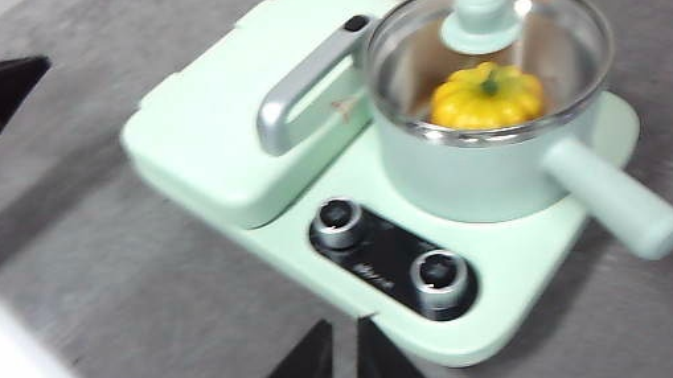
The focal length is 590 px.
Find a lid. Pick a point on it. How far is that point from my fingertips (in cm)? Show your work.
Where the fingertips would meet: at (347, 339), depth ≈ 12.3 cm
Lid: at (491, 28), depth ≈ 37.3 cm
Forward = object depth - fingertip depth = 37.3 - 12.3 = 25.0 cm
Right of the fingertips ≈ 9.2 cm
Down from the fingertips ≈ -13.5 cm
Distance = sqrt(forward^2 + right^2 + down^2) = sqrt(25.0^2 + 9.2^2 + (-13.5)^2) = 29.9 cm
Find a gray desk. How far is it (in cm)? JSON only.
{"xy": [109, 185], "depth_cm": 58.2}
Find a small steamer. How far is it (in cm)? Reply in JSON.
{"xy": [491, 164], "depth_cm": 36.6}
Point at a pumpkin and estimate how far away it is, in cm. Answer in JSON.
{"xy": [487, 97], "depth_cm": 41.3}
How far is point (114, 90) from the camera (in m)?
0.676
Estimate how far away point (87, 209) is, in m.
0.568
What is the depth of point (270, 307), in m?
0.465
